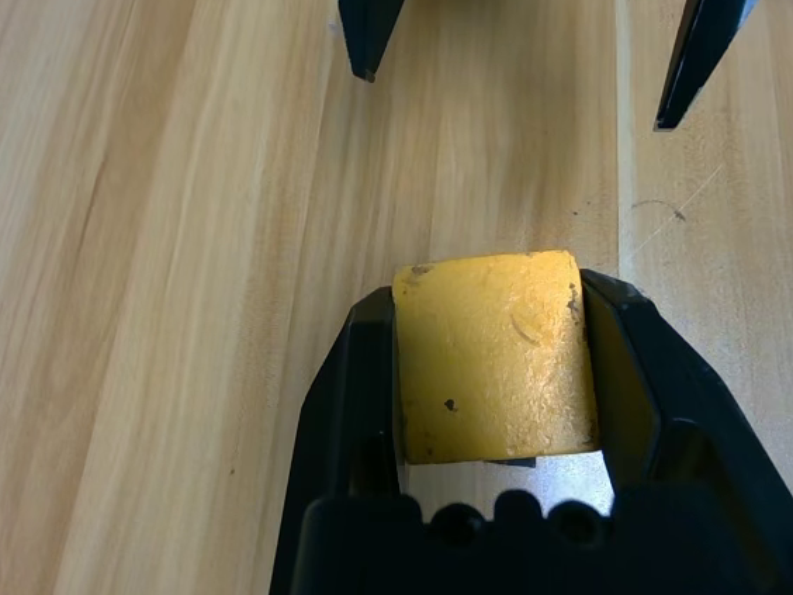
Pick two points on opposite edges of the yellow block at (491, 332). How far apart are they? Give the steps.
Real size ≈ 4.3 cm
Edge pixels: (484, 258), (503, 458)
Size in pixels = √((503 - 484)² + (458 - 258)²) = 201 px
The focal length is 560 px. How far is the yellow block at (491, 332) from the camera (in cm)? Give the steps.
Depth = focal length × real size / size in pixels = 560 × 4.3 / 201 = 12.0 cm
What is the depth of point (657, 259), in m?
0.23
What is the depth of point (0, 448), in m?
0.24
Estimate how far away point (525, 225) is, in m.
0.24
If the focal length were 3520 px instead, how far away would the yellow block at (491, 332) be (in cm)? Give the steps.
Depth = focal length × real size / size in pixels = 3520 × 4.3 / 201 = 75.3 cm
